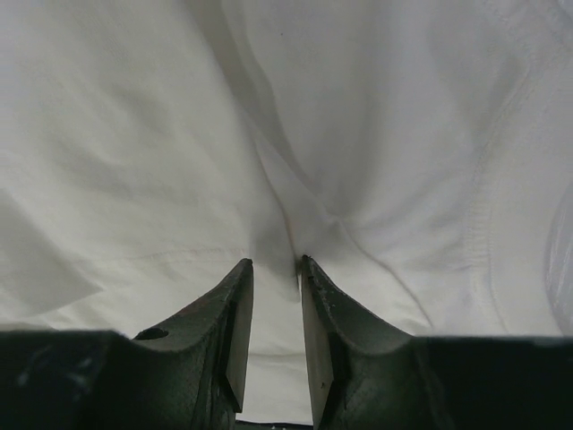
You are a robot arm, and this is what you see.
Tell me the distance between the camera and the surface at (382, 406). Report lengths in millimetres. 46
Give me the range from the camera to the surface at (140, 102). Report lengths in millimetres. 114
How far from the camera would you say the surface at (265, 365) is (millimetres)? 221
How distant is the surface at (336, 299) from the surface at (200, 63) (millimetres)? 82
